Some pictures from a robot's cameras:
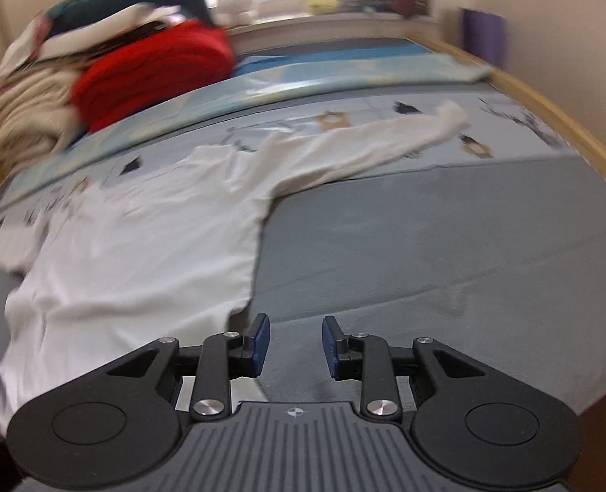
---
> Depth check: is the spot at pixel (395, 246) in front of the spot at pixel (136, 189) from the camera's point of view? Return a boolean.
true
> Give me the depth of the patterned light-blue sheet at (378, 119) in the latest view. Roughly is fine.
around 0.54 meters
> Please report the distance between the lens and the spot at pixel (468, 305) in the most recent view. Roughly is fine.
around 0.26 meters
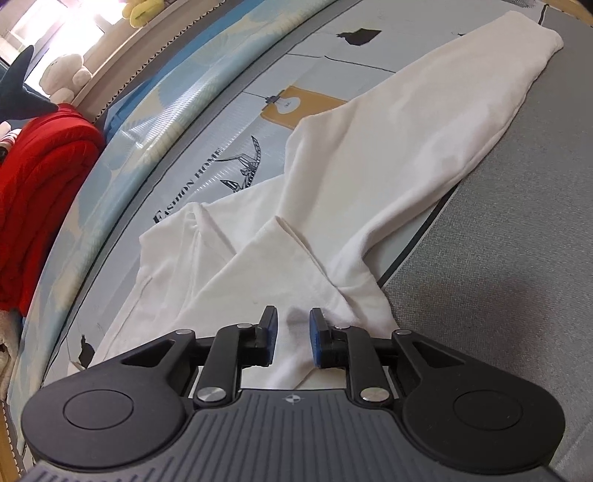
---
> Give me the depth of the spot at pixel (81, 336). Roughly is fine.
around 0.33 meters
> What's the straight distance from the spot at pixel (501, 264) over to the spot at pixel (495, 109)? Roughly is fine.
around 0.15 meters
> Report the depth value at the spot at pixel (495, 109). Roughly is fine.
around 0.18 meters
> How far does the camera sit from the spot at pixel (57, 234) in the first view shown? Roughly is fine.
around 0.44 meters
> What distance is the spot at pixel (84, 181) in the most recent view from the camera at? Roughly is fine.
around 0.51 meters
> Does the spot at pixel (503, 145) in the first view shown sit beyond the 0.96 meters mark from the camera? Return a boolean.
false
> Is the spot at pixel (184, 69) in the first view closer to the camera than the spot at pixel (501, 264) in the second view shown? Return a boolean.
false
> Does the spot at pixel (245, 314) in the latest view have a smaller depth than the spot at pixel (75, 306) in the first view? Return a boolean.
true
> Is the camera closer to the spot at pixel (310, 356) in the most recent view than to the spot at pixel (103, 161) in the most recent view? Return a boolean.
true
